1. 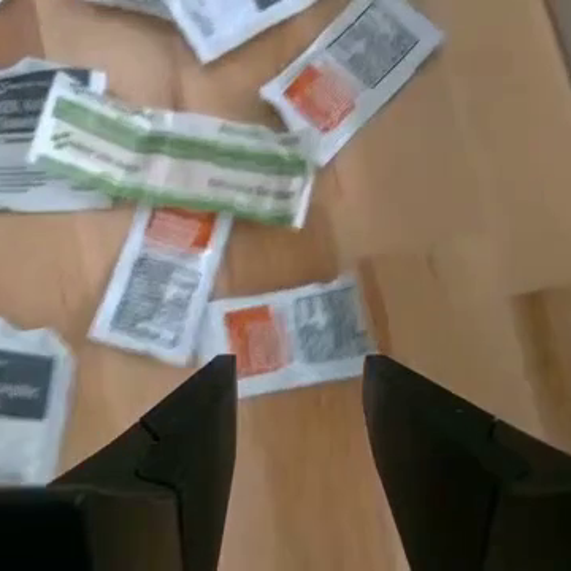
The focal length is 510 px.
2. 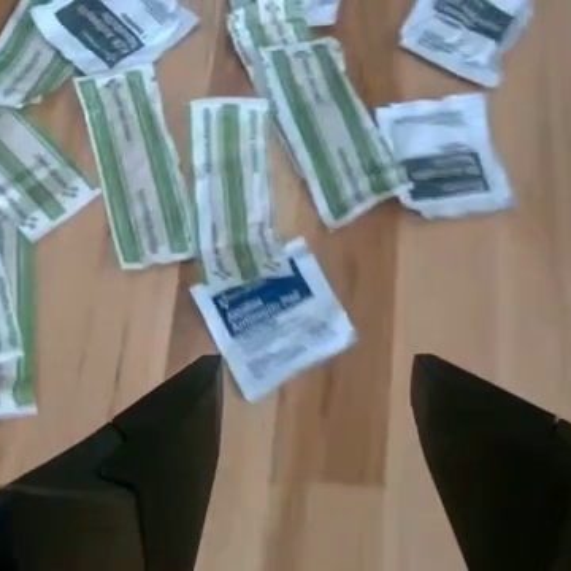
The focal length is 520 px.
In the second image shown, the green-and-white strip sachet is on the left.
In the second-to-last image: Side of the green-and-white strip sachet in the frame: left.
